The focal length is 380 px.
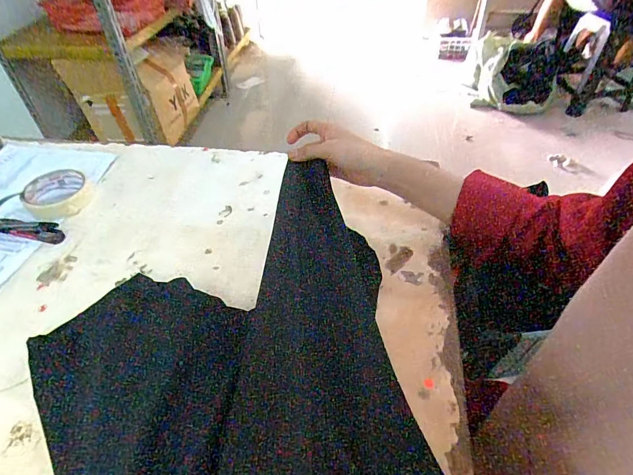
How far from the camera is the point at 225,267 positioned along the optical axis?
1.509ft

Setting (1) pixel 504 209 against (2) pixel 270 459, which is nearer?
(2) pixel 270 459

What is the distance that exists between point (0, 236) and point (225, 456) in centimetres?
42.0

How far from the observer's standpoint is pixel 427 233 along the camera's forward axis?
488 mm

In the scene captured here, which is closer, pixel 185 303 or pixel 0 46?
pixel 185 303

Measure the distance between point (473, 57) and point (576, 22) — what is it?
1.662 feet

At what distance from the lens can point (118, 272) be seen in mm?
457

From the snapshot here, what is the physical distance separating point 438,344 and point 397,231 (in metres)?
0.159

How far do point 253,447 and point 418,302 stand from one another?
21.8 centimetres

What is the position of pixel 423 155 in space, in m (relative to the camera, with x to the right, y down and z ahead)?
(0.616, -0.469, 2.220)

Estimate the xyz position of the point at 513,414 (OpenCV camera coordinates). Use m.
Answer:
(0.152, 0.137, 0.296)

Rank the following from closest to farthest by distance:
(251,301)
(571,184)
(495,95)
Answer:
(251,301)
(571,184)
(495,95)

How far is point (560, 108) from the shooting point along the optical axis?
6.706 ft

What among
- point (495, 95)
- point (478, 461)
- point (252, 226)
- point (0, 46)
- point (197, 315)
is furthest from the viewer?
point (495, 95)

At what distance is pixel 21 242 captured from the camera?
49.3 centimetres

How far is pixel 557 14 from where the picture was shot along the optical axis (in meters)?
2.125

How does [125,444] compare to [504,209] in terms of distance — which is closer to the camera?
[125,444]

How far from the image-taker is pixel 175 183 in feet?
1.852

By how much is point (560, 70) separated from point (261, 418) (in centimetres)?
240.0

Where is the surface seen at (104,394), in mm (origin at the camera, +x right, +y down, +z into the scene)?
(-194, 143, 347)

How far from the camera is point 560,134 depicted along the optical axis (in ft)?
6.593

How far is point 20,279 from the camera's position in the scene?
1.476 ft

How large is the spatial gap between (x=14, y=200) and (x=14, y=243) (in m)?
0.067
